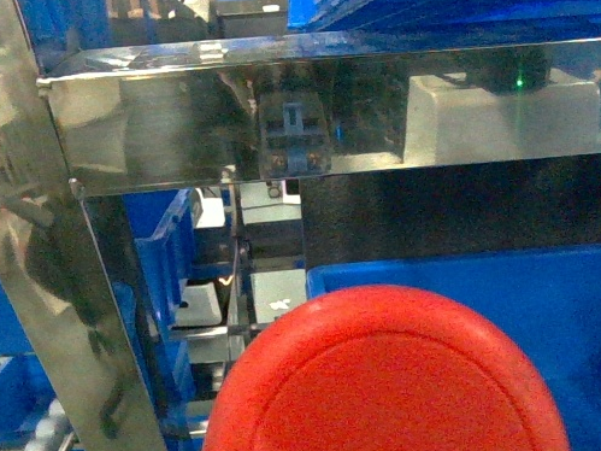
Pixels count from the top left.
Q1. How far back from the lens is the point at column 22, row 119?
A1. Estimated at 14 centimeters.

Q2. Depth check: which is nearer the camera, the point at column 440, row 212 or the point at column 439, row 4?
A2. Going with the point at column 439, row 4.

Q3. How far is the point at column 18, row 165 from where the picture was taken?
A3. Roughly 14 centimeters.

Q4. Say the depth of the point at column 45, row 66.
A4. That's 14 centimeters.

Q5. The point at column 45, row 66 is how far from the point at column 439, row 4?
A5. Close to 12 centimeters.

